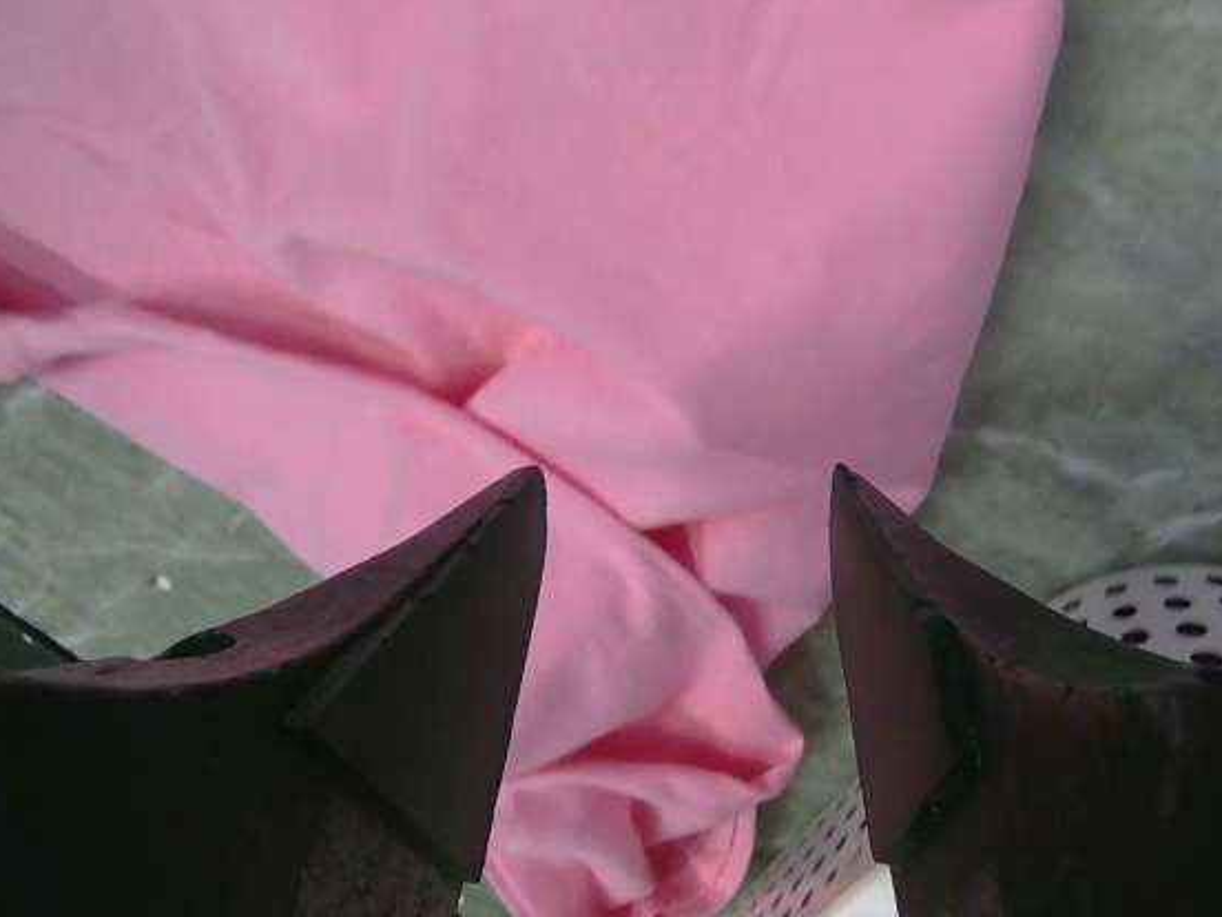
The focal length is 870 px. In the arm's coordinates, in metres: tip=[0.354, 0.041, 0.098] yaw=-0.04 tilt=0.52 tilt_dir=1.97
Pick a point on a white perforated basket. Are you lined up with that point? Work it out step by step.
White perforated basket: at (1185, 612)
Where the gripper would land: (727, 412)
Error right in the picture ≈ 0.101 m
Error up in the picture ≈ -0.050 m
Picture right, in the arm's axes = (cos(yaw), sin(yaw)) = (cos(-0.04), sin(-0.04)) = (0.999, -0.040)
Picture up, in the arm's axes = (-sin(yaw), cos(yaw)) = (0.040, 0.999)
Move = error right × picture right + error up × picture up = 0.101 × (0.999, -0.040) + (-0.050) × (0.040, 0.999) = (0.099, -0.054) m
New position = tip + move = (0.354, 0.041) + (0.099, -0.054) = (0.453, -0.013) m
Distance to move = √(0.099² + (-0.054)²) = 0.113 m
Lined up (within 0.02 m)? 0.113 ≥ 0.02, so no
